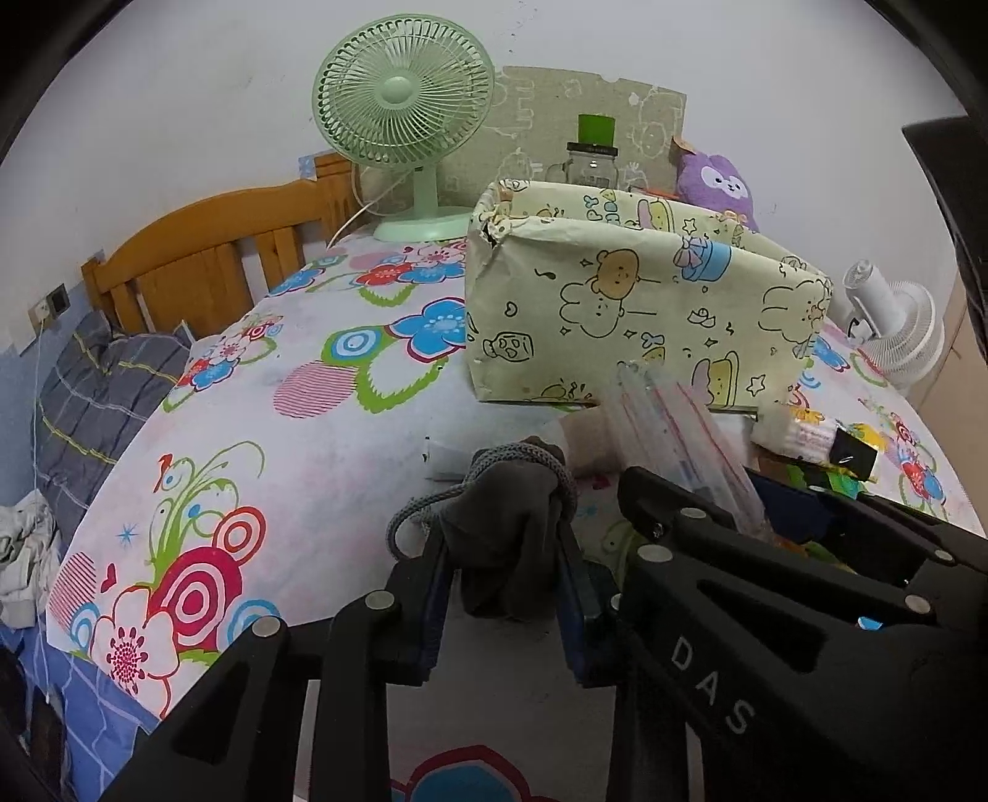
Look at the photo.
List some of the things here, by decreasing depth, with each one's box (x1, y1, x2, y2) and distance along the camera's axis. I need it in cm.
purple plush toy: [677, 149, 758, 231]; 43.2 cm
glass jar: [546, 142, 618, 189]; 40.9 cm
white cloth: [46, 237, 561, 715]; 16.4 cm
cartoon fabric storage box: [466, 180, 832, 409]; 14.9 cm
clear plastic bag: [602, 362, 774, 542]; 13.2 cm

